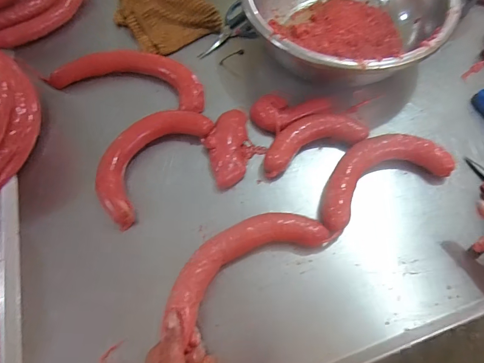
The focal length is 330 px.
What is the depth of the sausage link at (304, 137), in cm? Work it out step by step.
Opposite edges: (263, 172), (366, 127)
Real size ≈ 18.1 cm
Size in pixels = √((366 - 263)² + (172 - 127)²) = 112 px
Depth = focal length · real size / size in pixels = 330 · 18.1 / 112 = 53.3 cm
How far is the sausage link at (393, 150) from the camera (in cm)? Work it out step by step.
Opposite edges: (319, 219), (449, 153)
Real size ≈ 22.3 cm
Size in pixels = √((449 - 319)² + (219 - 153)²) = 146 px
Depth = focal length · real size / size in pixels = 330 · 22.3 / 146 = 50.4 cm
